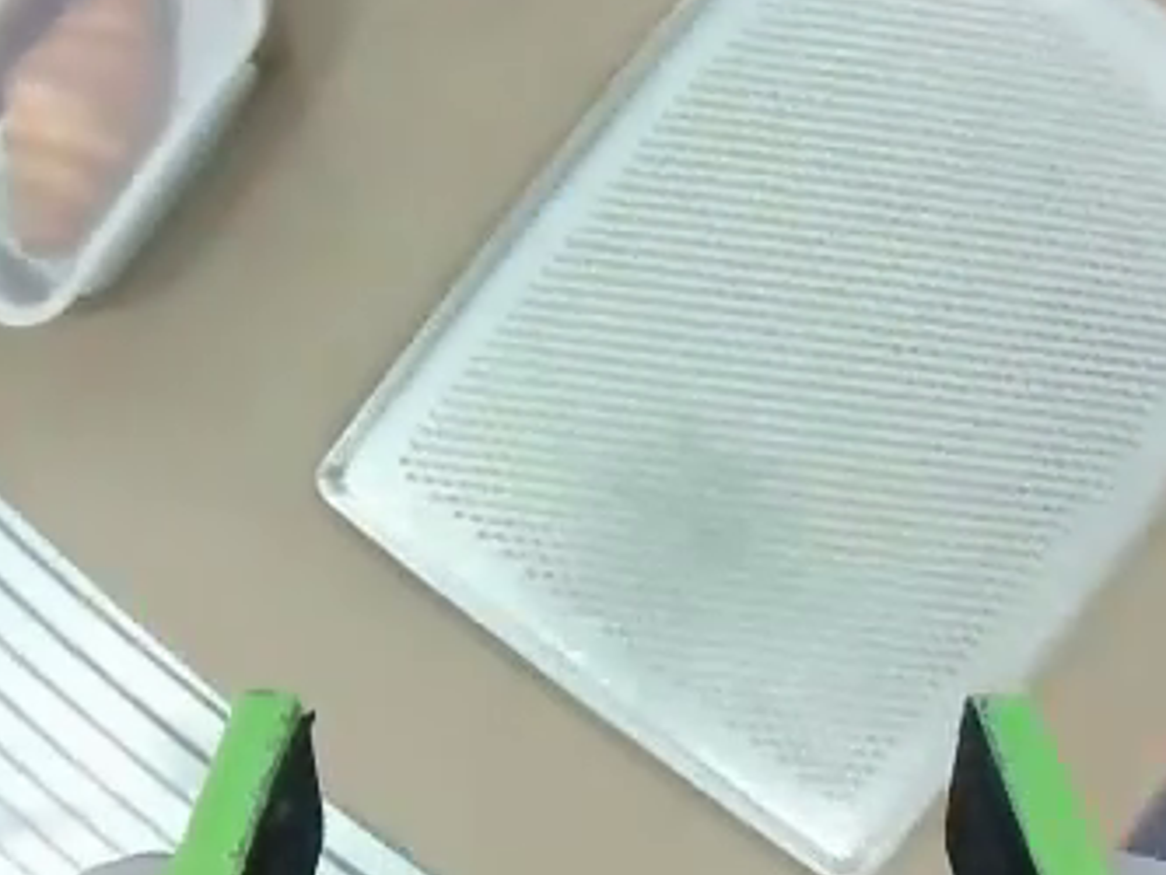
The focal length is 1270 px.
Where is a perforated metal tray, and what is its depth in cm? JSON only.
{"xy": [782, 432], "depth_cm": 55.6}
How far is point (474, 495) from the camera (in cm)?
56.1
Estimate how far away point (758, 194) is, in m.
0.560
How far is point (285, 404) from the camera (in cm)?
56.8
